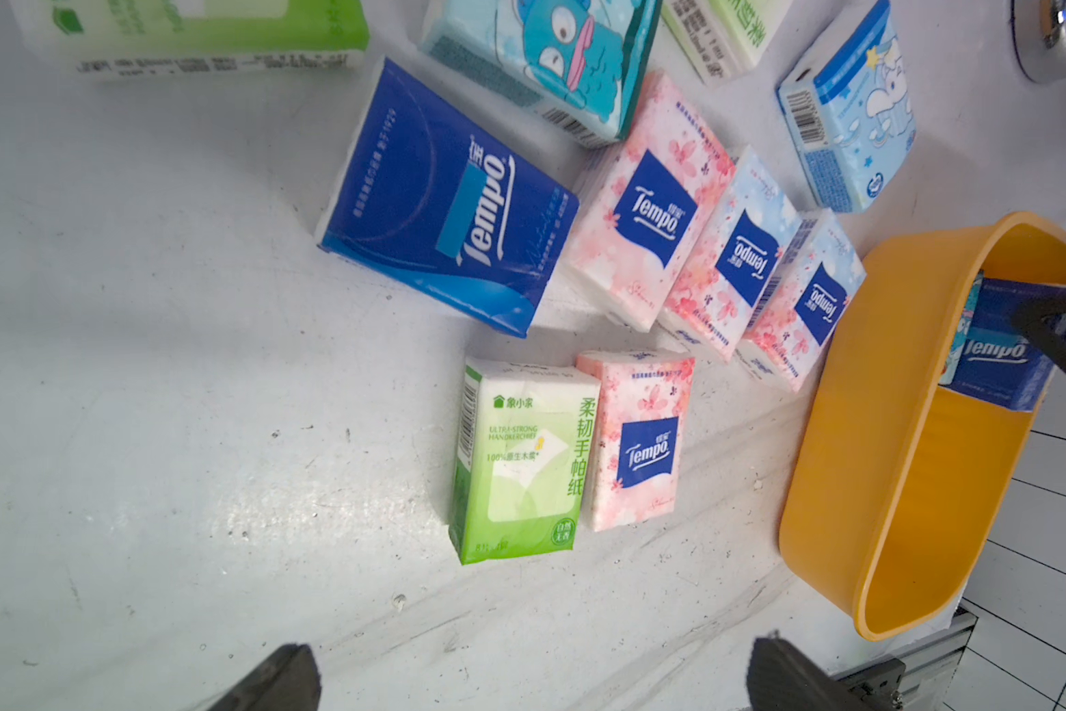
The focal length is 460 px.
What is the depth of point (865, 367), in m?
0.265
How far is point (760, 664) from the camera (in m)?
0.089
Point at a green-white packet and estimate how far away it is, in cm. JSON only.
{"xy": [102, 30], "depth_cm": 10.1}
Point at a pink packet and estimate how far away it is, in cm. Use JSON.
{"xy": [654, 181], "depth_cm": 16.8}
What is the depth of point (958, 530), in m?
0.317
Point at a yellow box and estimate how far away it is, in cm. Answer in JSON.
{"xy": [909, 455], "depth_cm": 23.5}
